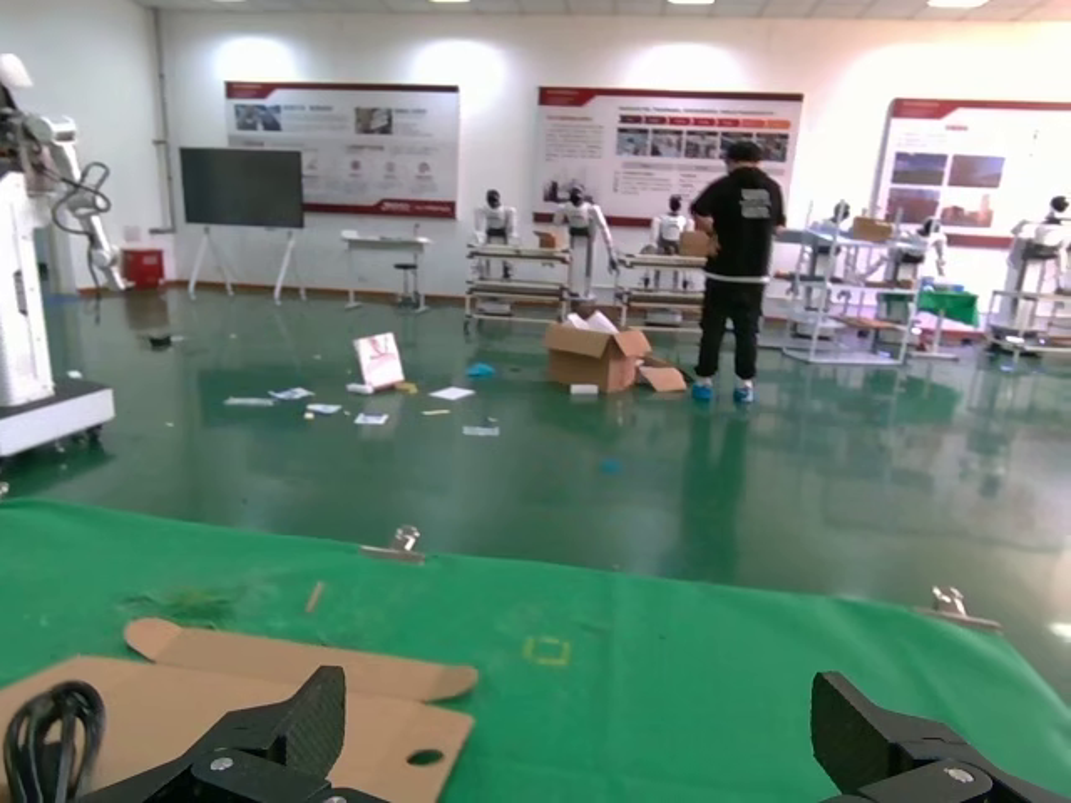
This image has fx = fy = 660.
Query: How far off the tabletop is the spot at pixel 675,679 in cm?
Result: 0.0
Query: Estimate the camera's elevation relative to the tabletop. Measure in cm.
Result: 34.8
